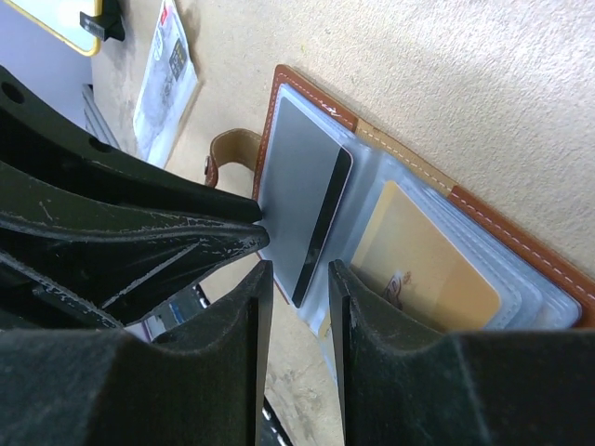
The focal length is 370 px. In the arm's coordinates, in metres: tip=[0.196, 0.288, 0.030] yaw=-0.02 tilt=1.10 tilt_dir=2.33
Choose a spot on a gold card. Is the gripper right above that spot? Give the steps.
Gold card: at (405, 260)
Going straight down, the gripper lands at: (338, 258)
Gap right in the image ≈ 0.041 m
Gap up in the image ≈ 0.009 m
Image right, in the arm's axes = (cos(yaw), sin(yaw)) = (cos(-0.02), sin(-0.02)) = (1.000, -0.020)
Image up, in the arm's axes = (-sin(yaw), cos(yaw)) = (0.020, 1.000)
Move = gap right · image right + gap up · image up = 0.041 · (1.000, -0.020) + 0.009 · (0.020, 1.000) = (0.041, 0.008) m
Goal = tip + move = (0.196, 0.288) + (0.041, 0.008) = (0.237, 0.296) m
Length of the move = √(0.041² + 0.008²) = 0.042 m
Lined up (within 0.02 m)? 0.042 ≥ 0.02, so no
